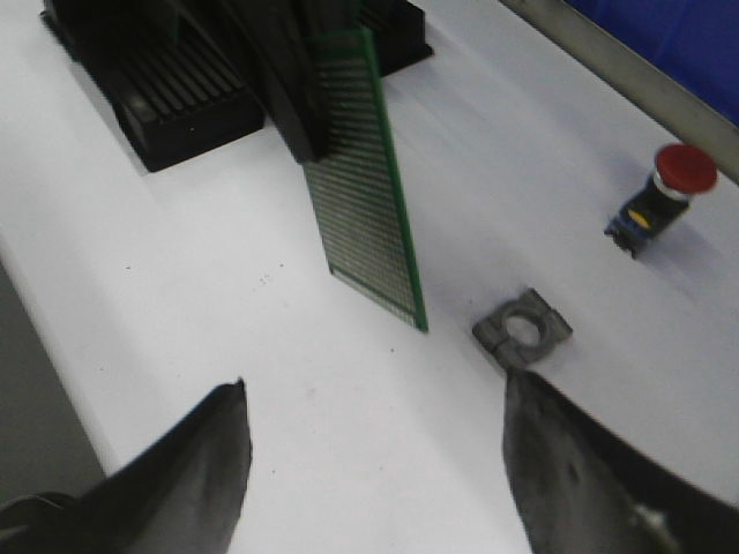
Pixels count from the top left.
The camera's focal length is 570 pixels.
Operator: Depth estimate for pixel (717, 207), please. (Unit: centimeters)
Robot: approximately 44.5 cm
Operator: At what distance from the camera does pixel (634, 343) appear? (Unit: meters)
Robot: approximately 0.372 m
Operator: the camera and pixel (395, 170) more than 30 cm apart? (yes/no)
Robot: no
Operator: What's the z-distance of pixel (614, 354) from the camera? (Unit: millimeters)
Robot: approximately 366 mm
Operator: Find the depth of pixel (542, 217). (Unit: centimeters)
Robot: approximately 42.2 cm
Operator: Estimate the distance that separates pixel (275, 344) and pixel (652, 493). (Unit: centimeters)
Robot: approximately 28.8 cm
